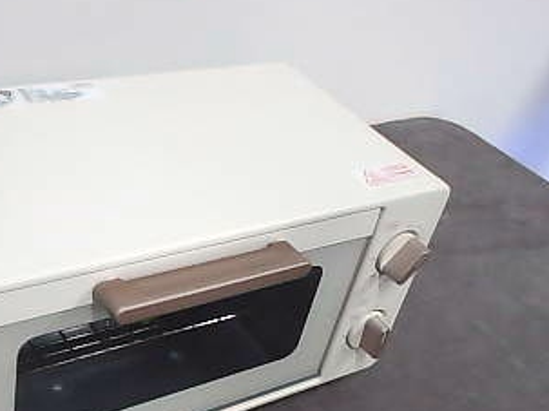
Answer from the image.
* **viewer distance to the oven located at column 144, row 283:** 17.8 inches.
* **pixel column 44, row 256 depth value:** 16.9 inches.
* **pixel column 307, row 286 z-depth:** 22.7 inches.
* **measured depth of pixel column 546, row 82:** 53.0 inches.
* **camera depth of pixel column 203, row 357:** 22.0 inches.
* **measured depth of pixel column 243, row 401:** 24.2 inches.
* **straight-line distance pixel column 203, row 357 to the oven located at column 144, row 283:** 5.0 inches.
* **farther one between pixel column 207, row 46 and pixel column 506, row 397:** Pixel column 207, row 46.
